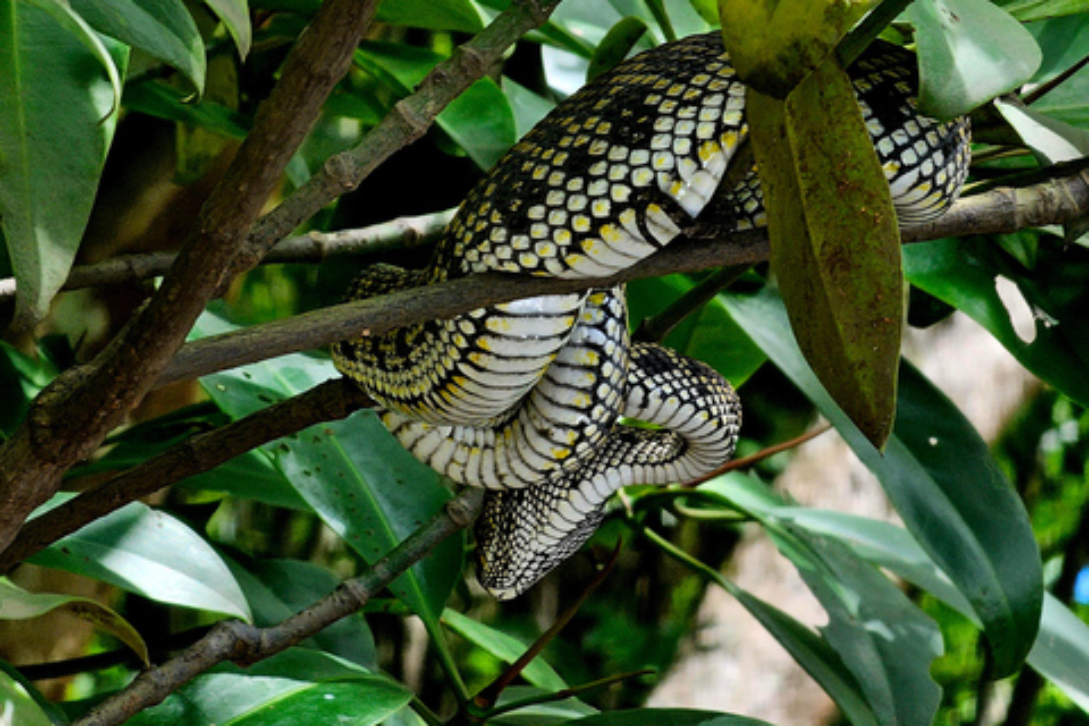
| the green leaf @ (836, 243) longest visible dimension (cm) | 13.0 |
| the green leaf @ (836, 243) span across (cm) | 4.4 |
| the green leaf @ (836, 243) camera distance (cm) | 61.1 |
